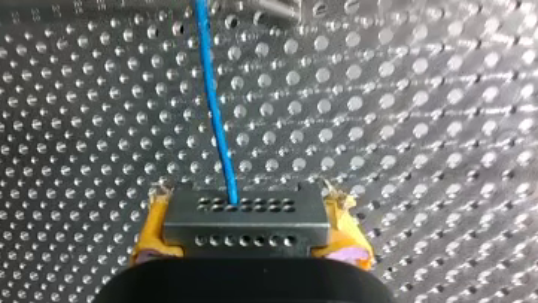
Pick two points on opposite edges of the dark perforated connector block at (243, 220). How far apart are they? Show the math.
Real size ≈ 4.1 cm
Edge pixels: (164, 220), (327, 220)
Size in pixels = 327 - 164 = 163 px
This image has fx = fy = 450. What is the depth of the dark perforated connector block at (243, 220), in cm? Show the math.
Depth = focal length · real size / size in pixels = 450 · 4.1 / 163 = 11.3 cm
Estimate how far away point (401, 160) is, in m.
0.29
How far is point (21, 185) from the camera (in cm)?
40.4
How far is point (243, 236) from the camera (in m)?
0.11
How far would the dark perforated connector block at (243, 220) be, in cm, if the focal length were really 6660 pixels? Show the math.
Depth = focal length · real size / size in pixels = 6660 · 4.1 / 163 = 167.5 cm
